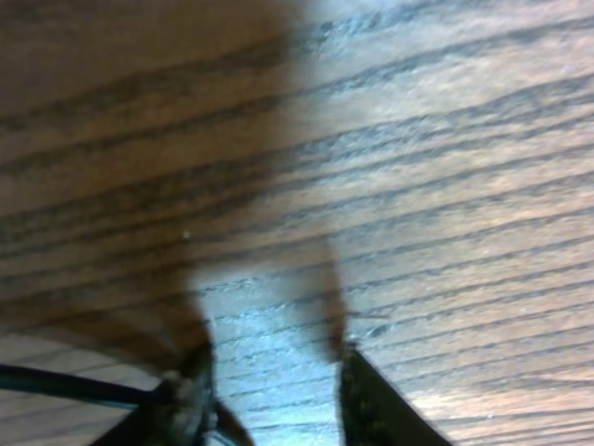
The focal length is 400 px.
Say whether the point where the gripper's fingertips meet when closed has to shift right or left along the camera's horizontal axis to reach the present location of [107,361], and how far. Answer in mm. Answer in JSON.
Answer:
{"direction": "left", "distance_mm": 39}

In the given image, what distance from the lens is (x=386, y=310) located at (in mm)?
97

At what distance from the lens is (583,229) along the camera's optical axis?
9.6cm

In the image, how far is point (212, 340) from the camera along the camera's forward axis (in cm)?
9.3

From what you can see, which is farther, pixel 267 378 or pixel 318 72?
pixel 267 378

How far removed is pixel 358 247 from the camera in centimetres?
8.8

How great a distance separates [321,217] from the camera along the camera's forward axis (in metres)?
0.08

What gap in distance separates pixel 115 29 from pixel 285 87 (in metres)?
0.03

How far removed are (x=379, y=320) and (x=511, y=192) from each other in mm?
41

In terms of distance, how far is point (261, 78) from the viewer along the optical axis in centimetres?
7.0

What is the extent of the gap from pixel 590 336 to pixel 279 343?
0.283ft

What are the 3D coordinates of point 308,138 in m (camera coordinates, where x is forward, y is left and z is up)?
(0.076, -0.002, 0.016)

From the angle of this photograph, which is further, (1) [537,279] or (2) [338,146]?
(1) [537,279]

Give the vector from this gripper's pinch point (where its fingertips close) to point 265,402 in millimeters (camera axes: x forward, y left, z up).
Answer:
(9, 3, -12)

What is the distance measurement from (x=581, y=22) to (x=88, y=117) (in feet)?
0.30

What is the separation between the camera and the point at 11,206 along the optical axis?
0.07 m

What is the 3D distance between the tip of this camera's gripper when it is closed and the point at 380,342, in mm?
27

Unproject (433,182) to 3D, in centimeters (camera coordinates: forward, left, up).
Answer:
(8.4, -2.8, 0.8)

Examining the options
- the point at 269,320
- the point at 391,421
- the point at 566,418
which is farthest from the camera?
the point at 566,418

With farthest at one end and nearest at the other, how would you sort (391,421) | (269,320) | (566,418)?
(566,418)
(269,320)
(391,421)

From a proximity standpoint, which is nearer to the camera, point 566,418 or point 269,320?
point 269,320

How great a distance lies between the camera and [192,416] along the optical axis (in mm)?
73

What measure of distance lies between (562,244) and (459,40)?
0.184 ft

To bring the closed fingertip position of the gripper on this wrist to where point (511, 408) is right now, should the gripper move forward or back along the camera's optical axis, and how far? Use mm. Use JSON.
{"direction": "forward", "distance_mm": 26}

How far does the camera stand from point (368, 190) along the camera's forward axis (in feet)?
0.27

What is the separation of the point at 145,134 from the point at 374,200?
0.153 feet

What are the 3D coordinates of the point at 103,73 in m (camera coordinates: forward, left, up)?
(0.066, 0.033, 0.025)
